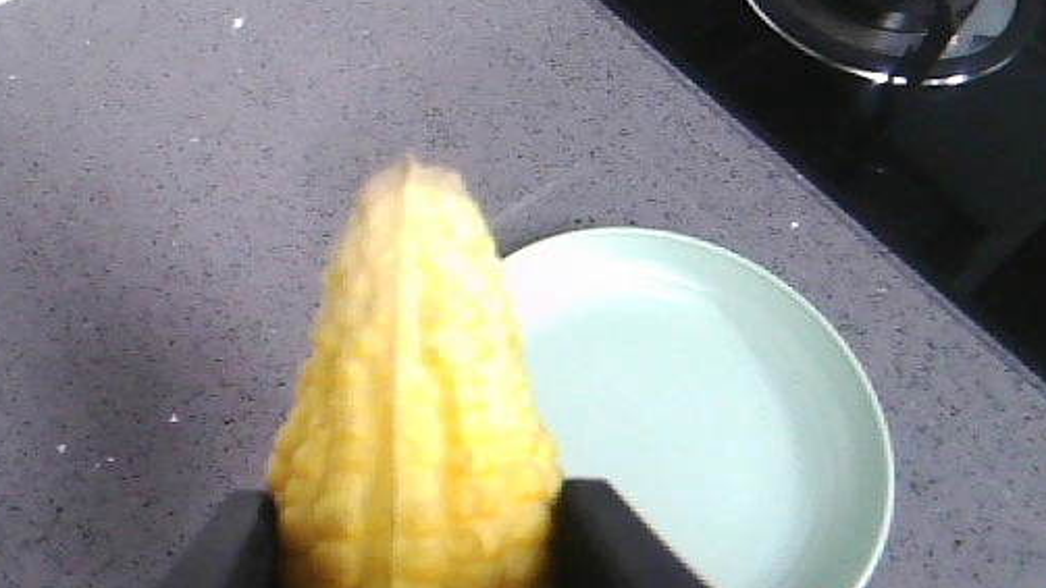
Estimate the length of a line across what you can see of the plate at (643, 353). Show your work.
Physical size ≈ 19.0 cm
Edges: (515, 252), (882, 542)
Size in the image = √((882 − 515)² + (542 − 252)²) = 468 px
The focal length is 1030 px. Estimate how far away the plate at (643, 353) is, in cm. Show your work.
Depth = focal length × physical size / size in the image = 1030 × 19.0 / 468 = 41.8 cm
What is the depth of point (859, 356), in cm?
48.3
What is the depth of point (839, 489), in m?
0.430
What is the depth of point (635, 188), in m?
0.527
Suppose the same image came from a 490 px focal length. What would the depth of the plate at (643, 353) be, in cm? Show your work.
Depth = focal length × physical size / size in the image = 490 × 19.0 / 468 = 19.9 cm
